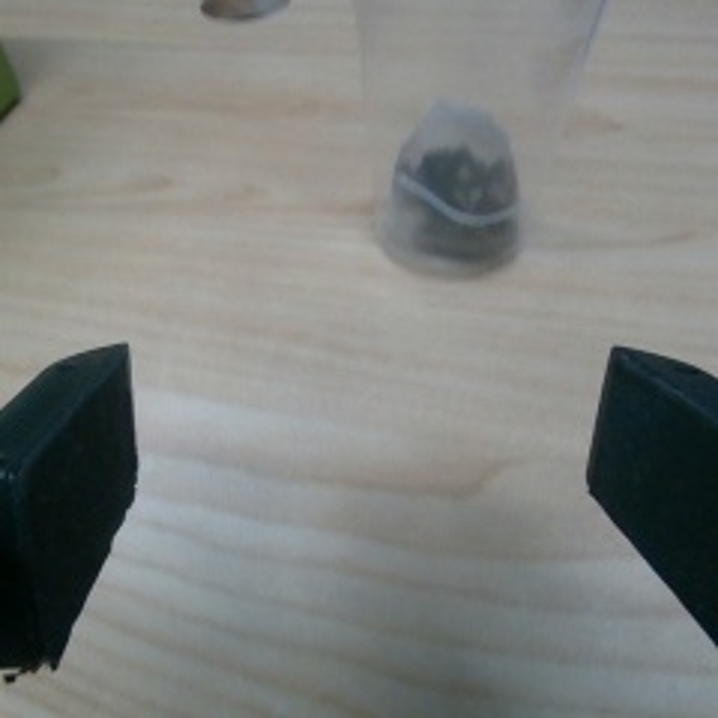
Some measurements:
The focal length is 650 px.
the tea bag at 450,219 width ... 0.034 m
